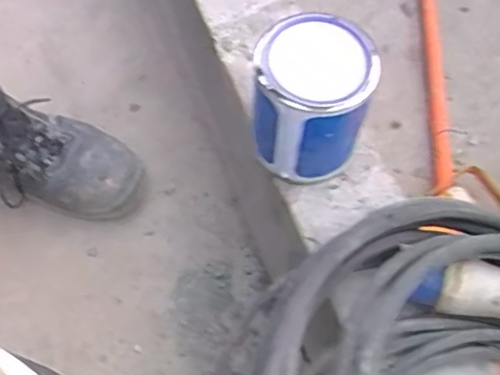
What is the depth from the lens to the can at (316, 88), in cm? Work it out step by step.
Edge pixels: (313, 13), (313, 183)
True span across the line of sight ≈ 14.9 cm
Apparent span = 183 - 13 = 170 px
Focal length ≈ 640 px
Distance = focal length × true span / apparent span = 640 × 14.9 / 170 = 56.1 cm
